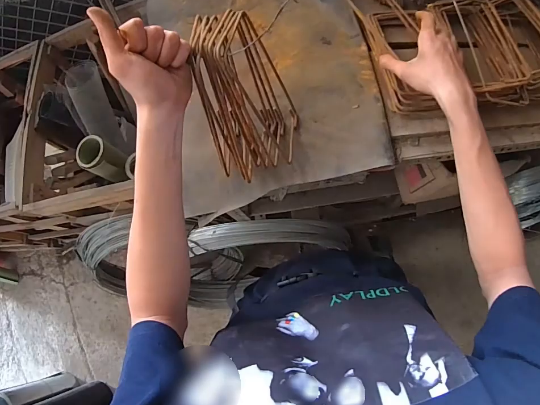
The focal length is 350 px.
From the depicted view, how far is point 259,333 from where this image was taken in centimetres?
35.4

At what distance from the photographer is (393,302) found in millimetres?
327

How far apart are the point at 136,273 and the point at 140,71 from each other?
0.690ft

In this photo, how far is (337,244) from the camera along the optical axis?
995mm

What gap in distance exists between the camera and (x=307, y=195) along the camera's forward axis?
0.810m

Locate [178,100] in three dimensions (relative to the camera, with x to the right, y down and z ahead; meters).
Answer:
(-0.087, -0.096, 0.314)

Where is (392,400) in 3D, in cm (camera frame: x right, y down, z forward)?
(8.1, 13.8, 20.2)

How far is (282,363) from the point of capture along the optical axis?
0.280 metres

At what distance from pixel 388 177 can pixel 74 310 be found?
5.422 feet

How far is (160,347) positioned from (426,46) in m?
0.454

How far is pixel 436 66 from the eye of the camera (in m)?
0.353

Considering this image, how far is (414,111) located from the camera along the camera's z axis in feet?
1.602

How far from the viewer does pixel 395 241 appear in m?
1.539

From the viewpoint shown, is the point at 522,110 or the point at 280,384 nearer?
the point at 280,384

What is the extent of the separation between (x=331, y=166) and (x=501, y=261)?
265 mm

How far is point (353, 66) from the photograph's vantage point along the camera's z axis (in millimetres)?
522

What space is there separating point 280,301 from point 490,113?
443 millimetres

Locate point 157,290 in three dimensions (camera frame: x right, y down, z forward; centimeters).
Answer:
(-12.2, 9.7, 35.9)

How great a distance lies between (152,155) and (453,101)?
0.329 meters
